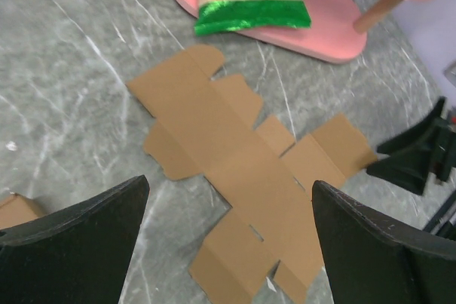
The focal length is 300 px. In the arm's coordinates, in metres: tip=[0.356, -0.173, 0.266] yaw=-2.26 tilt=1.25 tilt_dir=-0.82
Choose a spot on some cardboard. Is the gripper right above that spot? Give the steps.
Cardboard: at (201, 133)
Spot straight below the gripper: (161, 226)
Offset right in the image ≈ 0.042 m
Offset up in the image ≈ 0.131 m
Image right, in the arm's axes = (cos(yaw), sin(yaw)) = (cos(-2.26), sin(-2.26)) = (-0.636, -0.772)
Image up, in the arm's axes = (-sin(yaw), cos(yaw)) = (0.772, -0.636)
Move = offset right * image right + offset up * image up = 0.042 * (-0.636, -0.772) + 0.131 * (0.772, -0.636) = (0.074, -0.116) m
New position = tip + move = (0.356, -0.173) + (0.074, -0.116) = (0.430, -0.289) m
Length of the move = sqrt(0.074^2 + (-0.116)^2) = 0.138 m
Lined up (within 0.02 m)? 0.138 >= 0.02, so no
